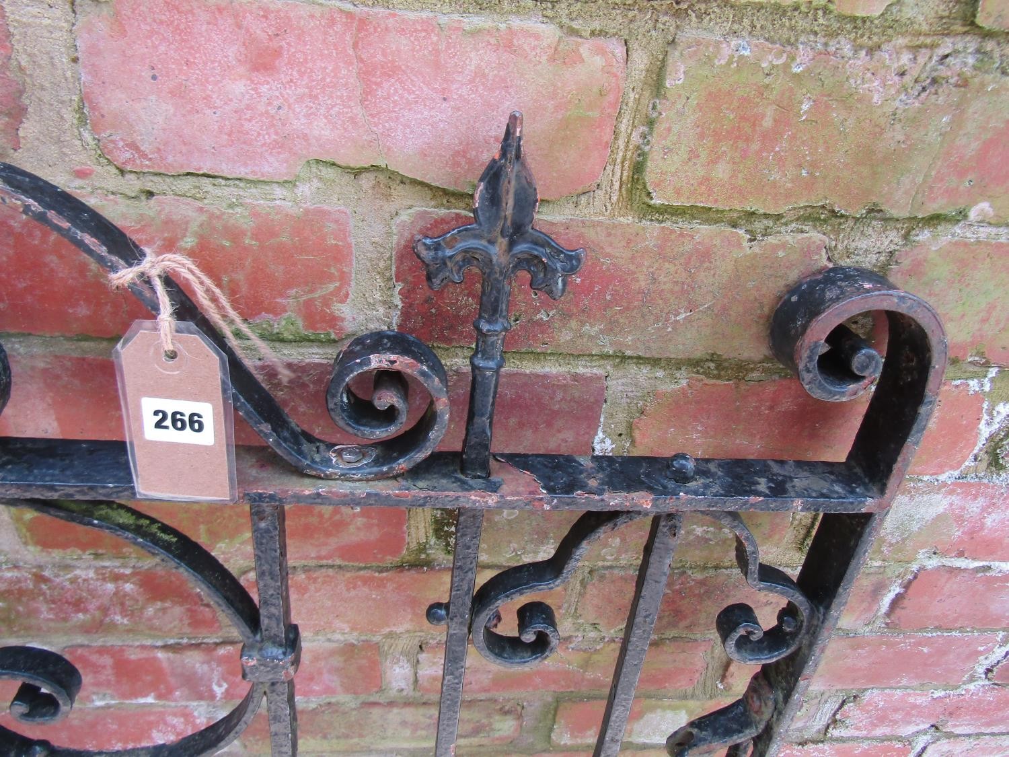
Operator: Next, the distance between the auction tag at (177, 414) and the curled scroll end at (837, 343). Tell me briefly.
Robot: roughly 12.6 in
Operator: Next, the distance between the string tie on tag at (204, 300) and the red brick at (623, 289). Tell me briefly.
Robot: roughly 8.3 in
Operator: Next, the distance between the surface at (372, 72) and the surface at (825, 68). Tell me briefly.
Robot: roughly 8.5 in
